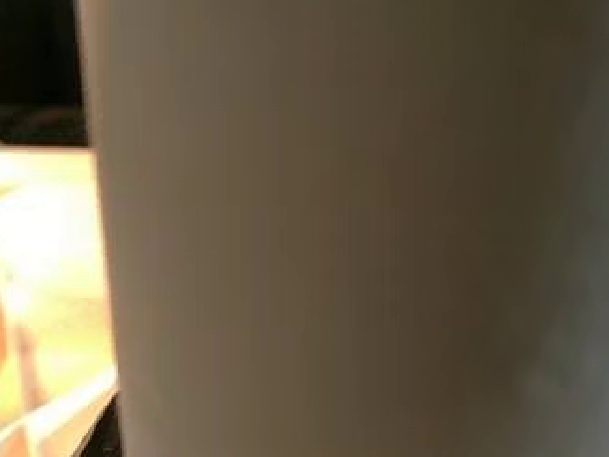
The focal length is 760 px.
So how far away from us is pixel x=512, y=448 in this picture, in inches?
2.2 in

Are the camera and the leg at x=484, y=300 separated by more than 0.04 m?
Yes

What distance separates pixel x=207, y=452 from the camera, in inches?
2.5 in

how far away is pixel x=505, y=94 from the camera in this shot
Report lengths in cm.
4.9 cm

